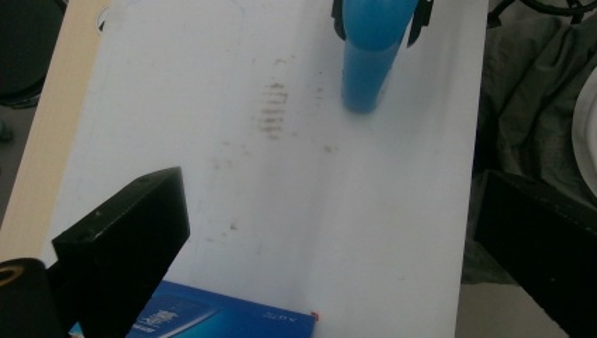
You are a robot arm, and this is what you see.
How far is the bottle located at (369, 48) from me, looking through this camera?
226 millimetres
How far into the scene is the point at (390, 165), counting from the camera?
349 millimetres
Distance of the point at (134, 289) from the lens?
72 millimetres
Which is nearer to us in this shot, the point at (351, 247) or the point at (231, 65)?
The point at (351, 247)
